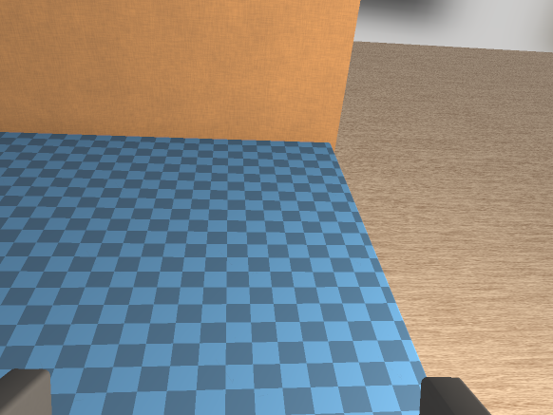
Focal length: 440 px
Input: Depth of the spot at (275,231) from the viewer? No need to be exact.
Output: Approximately 57 centimeters.
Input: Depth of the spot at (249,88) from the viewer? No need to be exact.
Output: Approximately 74 centimeters.
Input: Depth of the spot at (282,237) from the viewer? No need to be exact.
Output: Approximately 56 centimeters.
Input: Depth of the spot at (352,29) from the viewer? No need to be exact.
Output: Approximately 70 centimeters.
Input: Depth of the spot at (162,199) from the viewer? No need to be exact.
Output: Approximately 61 centimeters.
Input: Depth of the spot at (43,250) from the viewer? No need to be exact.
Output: Approximately 51 centimeters.
